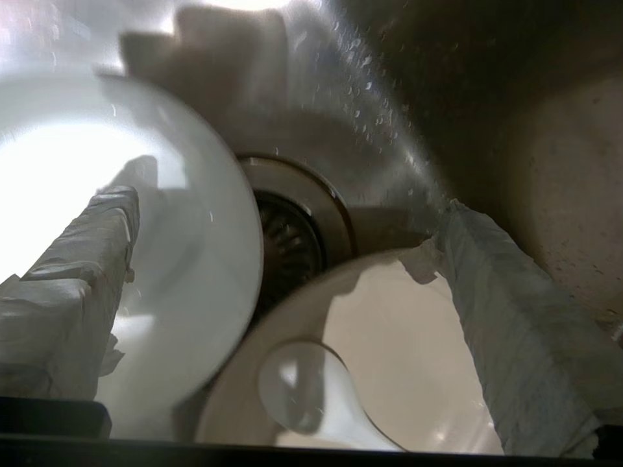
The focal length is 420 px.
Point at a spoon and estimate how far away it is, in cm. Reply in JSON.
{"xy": [309, 397], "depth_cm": 22.3}
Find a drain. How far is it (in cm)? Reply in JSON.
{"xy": [294, 264], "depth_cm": 20.8}
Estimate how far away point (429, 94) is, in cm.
20.6
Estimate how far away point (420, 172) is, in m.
0.22
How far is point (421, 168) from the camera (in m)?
0.22
